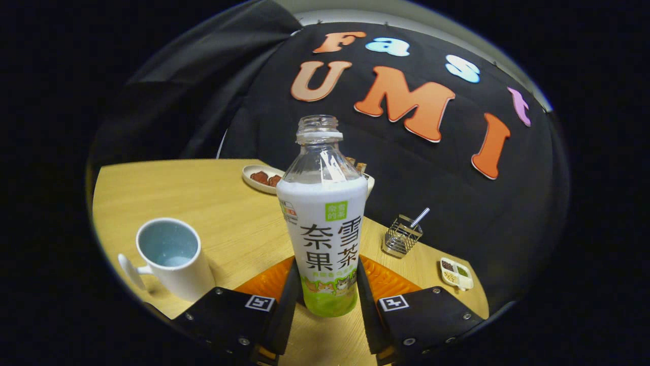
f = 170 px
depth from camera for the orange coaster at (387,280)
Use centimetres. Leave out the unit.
9.5
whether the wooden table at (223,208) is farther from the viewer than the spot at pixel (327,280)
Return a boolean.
true
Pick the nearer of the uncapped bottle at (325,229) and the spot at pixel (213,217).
uncapped bottle at (325,229)
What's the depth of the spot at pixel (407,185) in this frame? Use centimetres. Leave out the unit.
52.0
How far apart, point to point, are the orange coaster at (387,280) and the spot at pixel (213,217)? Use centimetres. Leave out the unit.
28.9
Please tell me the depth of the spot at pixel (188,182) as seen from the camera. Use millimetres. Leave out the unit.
295
